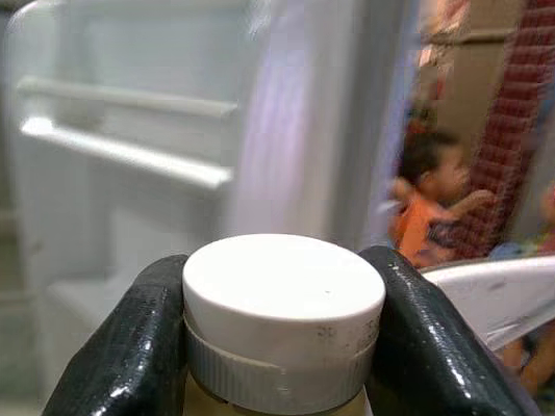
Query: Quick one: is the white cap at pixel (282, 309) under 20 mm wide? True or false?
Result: false
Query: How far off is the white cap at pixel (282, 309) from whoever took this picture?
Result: I'd estimate 6.6 cm.
